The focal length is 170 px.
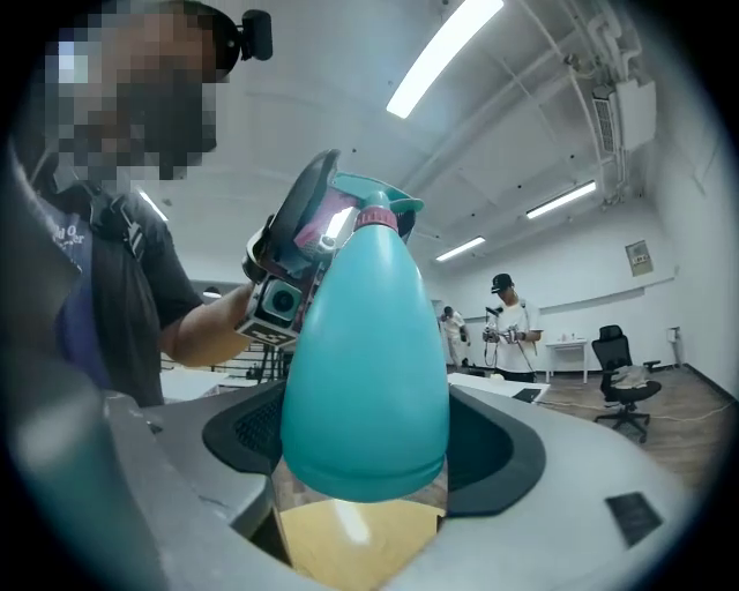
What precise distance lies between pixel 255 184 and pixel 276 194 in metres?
0.58

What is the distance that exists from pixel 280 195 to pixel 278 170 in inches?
31.38

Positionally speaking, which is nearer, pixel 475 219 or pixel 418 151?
pixel 418 151

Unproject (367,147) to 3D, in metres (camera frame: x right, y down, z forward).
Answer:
(0.029, -2.736, 2.676)

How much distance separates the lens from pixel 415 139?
2411 millimetres

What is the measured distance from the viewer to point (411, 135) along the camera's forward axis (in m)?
2.36

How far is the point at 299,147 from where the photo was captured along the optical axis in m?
2.66

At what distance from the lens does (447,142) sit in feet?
7.24

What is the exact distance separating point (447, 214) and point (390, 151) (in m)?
2.29

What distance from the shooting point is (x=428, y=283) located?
687.3cm

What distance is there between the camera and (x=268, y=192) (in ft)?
12.13

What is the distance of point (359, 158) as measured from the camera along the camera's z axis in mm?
2940

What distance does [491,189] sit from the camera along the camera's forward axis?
3107mm

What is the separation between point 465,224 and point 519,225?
1551mm

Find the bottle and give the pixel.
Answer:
(363, 359)

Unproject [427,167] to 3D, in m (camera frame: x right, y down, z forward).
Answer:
(1.151, -2.387, 2.768)

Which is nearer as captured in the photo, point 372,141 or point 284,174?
point 372,141

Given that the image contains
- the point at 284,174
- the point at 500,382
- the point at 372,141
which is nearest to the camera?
the point at 500,382
